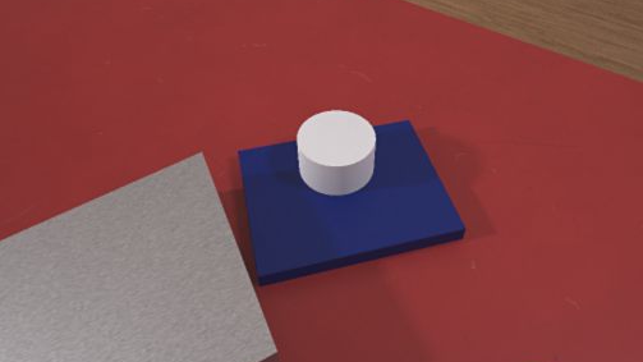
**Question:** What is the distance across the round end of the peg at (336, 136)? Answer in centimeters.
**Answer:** 4.3

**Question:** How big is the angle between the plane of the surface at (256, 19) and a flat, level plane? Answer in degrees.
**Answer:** 0

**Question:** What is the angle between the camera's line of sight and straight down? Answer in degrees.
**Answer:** 40

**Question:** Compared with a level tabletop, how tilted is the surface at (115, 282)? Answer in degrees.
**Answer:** 9

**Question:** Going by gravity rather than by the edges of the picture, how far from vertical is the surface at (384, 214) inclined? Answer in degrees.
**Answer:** 90

